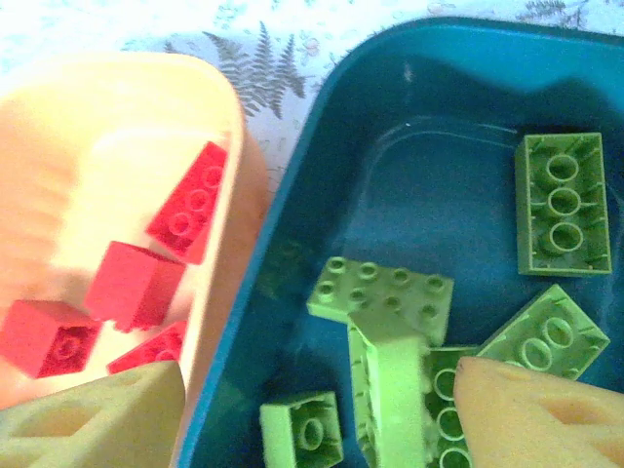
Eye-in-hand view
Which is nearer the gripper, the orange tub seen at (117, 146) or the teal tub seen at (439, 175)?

the teal tub

